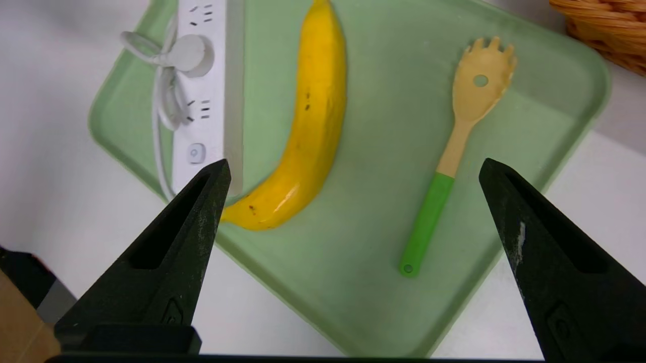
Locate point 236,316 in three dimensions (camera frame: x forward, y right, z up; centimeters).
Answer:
(27.5, -7.5, -11.2)

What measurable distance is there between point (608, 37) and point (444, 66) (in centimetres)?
9.6

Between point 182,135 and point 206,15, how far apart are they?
0.340 ft

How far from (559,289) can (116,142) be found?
370 mm

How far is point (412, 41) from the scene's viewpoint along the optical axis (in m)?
0.255

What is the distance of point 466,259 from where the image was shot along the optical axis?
229mm

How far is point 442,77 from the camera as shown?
246mm

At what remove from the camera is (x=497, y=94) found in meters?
0.226

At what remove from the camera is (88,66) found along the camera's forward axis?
1.150 ft

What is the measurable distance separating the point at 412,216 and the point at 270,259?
0.119 m

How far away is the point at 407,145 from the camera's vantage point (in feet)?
0.814

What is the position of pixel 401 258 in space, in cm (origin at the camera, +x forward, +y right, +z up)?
(24.1, 5.6, -5.5)

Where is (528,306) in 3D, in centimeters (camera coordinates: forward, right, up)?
(8.7, 5.4, -3.3)

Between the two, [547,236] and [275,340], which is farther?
[275,340]

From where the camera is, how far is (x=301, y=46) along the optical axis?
24.5 centimetres

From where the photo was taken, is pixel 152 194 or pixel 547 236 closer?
pixel 547 236

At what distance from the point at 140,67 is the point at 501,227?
355mm

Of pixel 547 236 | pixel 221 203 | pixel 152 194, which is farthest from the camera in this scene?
pixel 152 194

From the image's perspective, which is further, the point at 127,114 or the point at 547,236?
the point at 127,114

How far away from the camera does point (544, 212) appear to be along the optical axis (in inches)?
3.44

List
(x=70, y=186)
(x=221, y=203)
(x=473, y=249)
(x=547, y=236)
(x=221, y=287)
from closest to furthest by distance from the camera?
(x=547, y=236), (x=221, y=203), (x=473, y=249), (x=221, y=287), (x=70, y=186)

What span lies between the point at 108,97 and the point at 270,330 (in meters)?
0.281

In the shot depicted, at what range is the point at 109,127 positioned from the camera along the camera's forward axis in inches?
13.02
